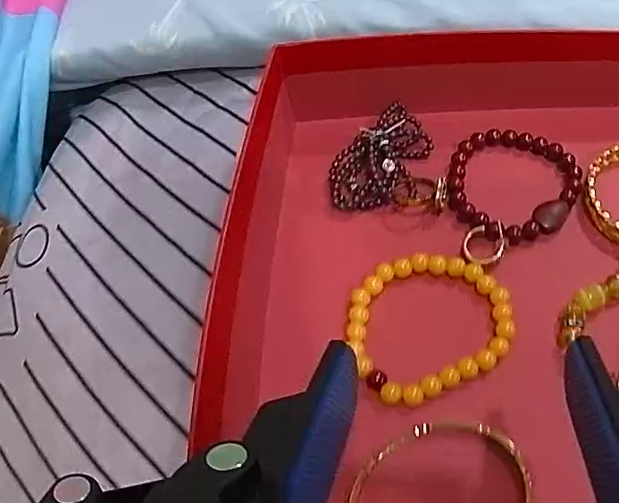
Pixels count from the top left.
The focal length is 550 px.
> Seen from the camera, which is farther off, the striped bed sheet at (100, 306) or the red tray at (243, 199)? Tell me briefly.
It's the striped bed sheet.
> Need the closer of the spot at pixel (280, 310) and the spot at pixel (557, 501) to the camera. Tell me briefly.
The spot at pixel (557, 501) is closer.
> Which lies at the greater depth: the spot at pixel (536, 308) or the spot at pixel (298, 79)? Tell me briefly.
It would be the spot at pixel (298, 79).
